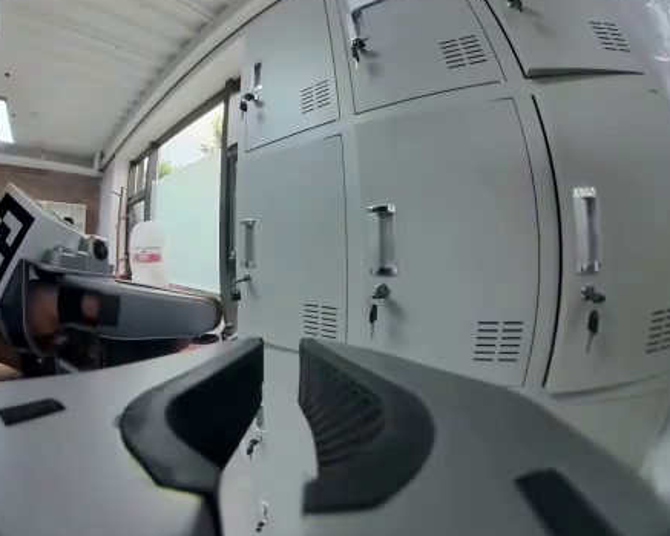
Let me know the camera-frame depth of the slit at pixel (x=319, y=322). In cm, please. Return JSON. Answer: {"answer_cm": 43.3}
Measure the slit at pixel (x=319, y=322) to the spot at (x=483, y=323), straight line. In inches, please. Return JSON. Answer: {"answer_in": 10.4}
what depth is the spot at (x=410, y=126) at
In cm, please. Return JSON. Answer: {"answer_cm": 33.1}
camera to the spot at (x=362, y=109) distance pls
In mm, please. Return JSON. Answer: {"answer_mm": 360}
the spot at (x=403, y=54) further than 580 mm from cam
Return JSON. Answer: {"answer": false}
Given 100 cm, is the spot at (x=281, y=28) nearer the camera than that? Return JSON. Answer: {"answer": true}
